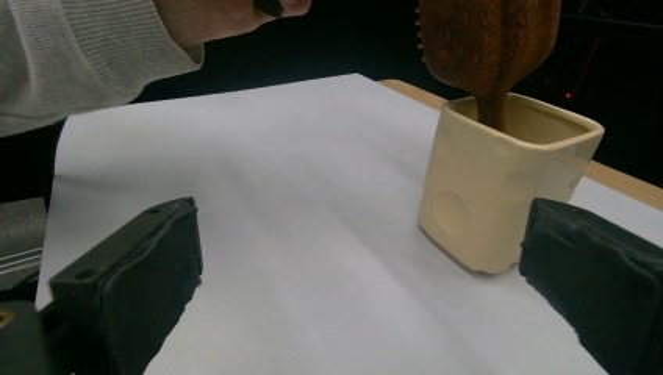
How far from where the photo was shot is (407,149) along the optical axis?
41.9 centimetres

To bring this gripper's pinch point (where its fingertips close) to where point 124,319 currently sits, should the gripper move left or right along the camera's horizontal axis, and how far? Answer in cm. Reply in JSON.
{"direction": "left", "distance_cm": 4.5}

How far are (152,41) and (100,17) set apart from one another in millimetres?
33

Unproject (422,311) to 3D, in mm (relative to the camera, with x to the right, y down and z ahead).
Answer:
(61, 82, 224)

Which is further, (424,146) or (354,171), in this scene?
(424,146)

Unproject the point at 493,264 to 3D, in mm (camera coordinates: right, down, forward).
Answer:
(114, 55, 238)

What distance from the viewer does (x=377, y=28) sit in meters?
1.10

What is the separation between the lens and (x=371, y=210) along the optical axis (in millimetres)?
315

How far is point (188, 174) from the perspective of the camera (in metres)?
0.36

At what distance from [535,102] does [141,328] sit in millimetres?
279

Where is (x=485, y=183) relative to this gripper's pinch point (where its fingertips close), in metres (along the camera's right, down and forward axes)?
(0.088, -0.009, 0.100)

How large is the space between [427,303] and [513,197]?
0.09 meters

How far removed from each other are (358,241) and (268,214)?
0.280 feet

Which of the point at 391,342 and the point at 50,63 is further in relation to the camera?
the point at 50,63

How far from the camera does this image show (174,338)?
0.20 m

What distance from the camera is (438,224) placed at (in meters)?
0.26

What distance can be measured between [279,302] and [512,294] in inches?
6.41

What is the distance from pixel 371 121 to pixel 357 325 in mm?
332

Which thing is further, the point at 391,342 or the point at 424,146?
the point at 424,146

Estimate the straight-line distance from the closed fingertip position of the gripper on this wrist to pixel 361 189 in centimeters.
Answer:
23.1

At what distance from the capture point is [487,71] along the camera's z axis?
0.22 metres

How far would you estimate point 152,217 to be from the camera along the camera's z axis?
0.253 feet

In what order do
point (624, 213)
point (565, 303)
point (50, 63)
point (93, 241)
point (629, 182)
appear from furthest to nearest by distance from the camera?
1. point (629, 182)
2. point (624, 213)
3. point (93, 241)
4. point (50, 63)
5. point (565, 303)

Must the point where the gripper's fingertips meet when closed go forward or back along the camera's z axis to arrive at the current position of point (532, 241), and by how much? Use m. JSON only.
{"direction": "back", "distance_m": 0.024}

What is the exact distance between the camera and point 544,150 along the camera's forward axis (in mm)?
188

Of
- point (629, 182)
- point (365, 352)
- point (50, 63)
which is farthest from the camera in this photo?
point (629, 182)

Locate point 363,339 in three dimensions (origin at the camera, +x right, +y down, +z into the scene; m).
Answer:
(0.020, 0.093, 0.207)
